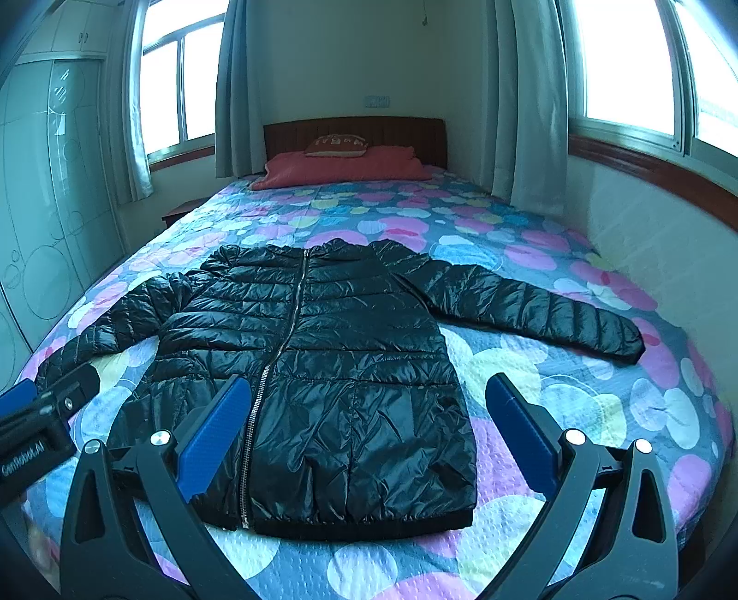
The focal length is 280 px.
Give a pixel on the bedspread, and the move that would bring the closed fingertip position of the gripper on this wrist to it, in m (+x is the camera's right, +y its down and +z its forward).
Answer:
(577,393), offset (0.265, 0.084, 0.150)

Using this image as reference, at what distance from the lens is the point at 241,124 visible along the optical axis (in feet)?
4.733

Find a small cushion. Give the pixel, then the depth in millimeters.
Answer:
[339, 146], 1406 millimeters

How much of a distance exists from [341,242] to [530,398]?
1.499 feet

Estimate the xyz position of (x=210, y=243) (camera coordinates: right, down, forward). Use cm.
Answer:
(-46.0, -16.2, 72.1)

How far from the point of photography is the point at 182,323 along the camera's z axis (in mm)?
357

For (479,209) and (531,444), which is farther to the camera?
(479,209)

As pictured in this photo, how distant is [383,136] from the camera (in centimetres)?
166.7

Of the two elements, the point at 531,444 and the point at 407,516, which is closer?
the point at 531,444

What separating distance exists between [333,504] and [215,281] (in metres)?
0.426

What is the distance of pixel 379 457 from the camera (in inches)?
8.57

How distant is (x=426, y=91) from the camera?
1568 mm

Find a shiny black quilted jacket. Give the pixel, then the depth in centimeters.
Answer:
(318, 360), 31.3 centimeters

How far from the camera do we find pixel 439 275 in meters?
0.480

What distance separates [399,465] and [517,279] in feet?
1.408

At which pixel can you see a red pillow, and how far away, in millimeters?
(342, 169), 1387 millimeters

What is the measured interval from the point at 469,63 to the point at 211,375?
1.779 m

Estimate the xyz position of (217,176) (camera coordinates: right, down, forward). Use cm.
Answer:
(-102.9, -82.8, 159.8)

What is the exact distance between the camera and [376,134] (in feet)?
5.435

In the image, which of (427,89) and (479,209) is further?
(427,89)

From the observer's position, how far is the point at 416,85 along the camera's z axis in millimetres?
1542
